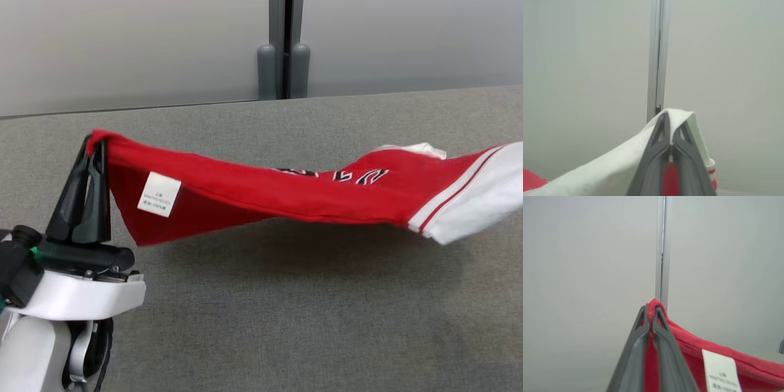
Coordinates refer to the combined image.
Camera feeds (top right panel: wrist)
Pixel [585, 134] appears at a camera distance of 84 centimetres.
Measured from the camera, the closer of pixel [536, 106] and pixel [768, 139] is pixel [768, 139].
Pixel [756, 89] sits 65 centimetres from the camera.
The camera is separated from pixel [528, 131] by 91 centimetres.
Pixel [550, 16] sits 80 centimetres from the camera.
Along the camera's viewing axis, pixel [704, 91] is 70 centimetres out.
